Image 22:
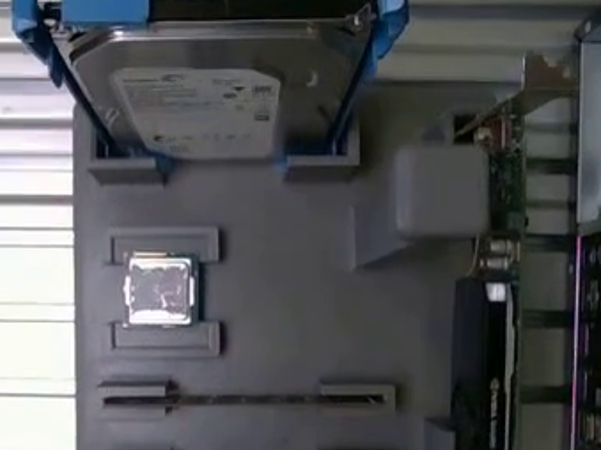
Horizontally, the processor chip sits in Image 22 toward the left.
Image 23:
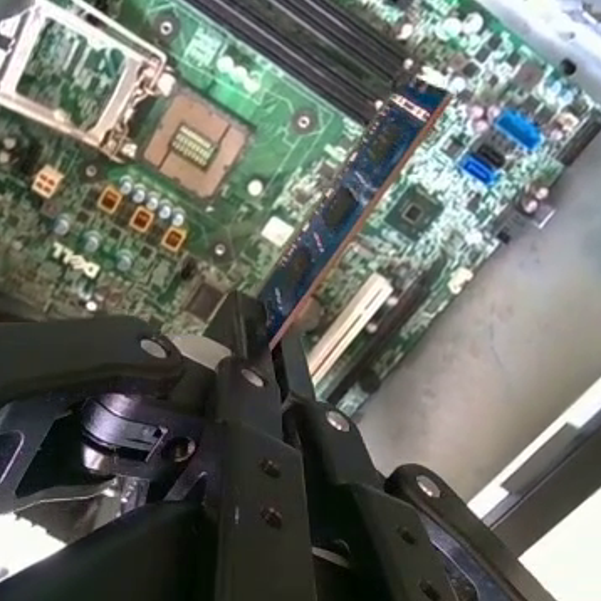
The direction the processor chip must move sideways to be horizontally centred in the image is right.
